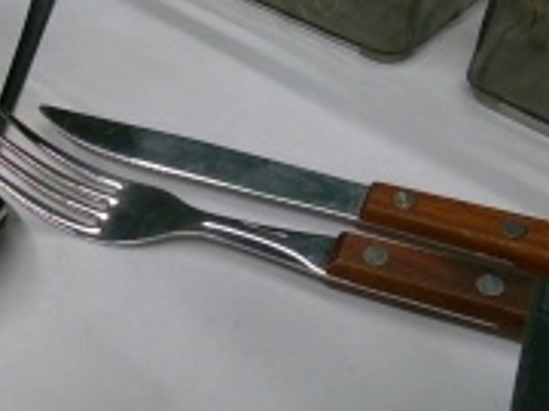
Out of the fork seen at (211, 220) and pixel (77, 388), closest to the camera is pixel (77, 388).
The range from the camera to pixel (337, 13) is 234mm.
The distance from the camera to pixel (187, 184) is 192mm.
The camera depth at pixel (272, 269) is 172mm.
Along the camera's viewing axis, pixel (446, 175) is 197mm out.
Pixel (379, 144) is at a depth of 206mm.
Pixel (254, 74) lies at roughly 229mm from the camera.
